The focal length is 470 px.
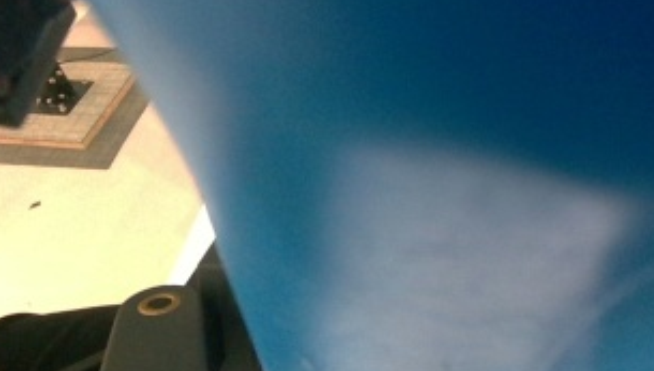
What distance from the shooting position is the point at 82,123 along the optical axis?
1.657 meters

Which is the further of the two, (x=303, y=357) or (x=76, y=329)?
(x=76, y=329)

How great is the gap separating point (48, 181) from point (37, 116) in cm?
39.2

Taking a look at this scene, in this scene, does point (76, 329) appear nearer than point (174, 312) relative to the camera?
No

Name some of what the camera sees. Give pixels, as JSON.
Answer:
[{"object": "blue wall", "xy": [504, 151]}]

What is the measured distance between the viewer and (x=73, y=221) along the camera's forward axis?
1.326 metres

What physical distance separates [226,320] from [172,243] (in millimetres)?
1217

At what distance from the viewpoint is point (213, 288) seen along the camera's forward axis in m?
0.085

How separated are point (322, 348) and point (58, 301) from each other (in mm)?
1278

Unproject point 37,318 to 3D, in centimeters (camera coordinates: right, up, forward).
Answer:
(-27.5, -12.7, 45.6)

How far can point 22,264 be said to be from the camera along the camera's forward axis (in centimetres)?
124.2

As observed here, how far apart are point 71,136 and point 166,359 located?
1.763m

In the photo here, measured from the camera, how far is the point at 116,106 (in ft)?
5.603

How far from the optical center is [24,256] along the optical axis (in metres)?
1.260

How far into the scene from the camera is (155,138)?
1.534m

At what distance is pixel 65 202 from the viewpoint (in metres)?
1.378

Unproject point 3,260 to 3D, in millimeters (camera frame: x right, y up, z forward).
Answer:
(-844, -197, 1261)
